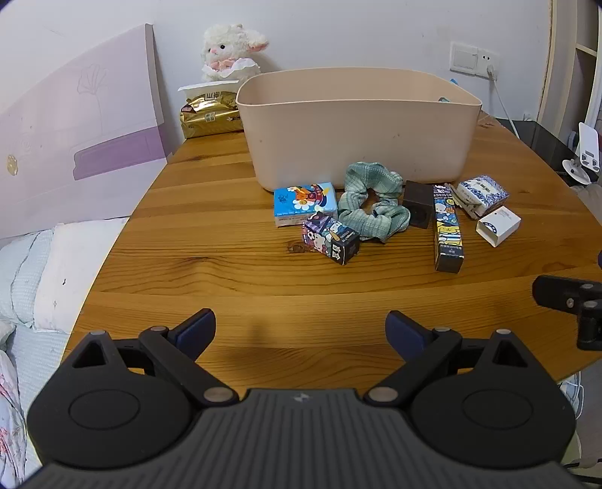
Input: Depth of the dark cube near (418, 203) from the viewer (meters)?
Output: 0.263 m
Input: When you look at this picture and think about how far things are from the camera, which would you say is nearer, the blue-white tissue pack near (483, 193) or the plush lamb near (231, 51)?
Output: the blue-white tissue pack
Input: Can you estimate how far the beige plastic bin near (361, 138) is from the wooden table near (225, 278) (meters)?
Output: 0.194 m
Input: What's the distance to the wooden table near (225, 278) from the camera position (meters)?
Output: 0.255 m
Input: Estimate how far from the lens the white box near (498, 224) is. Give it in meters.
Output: 0.254 m
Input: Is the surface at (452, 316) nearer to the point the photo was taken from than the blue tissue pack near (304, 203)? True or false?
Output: true
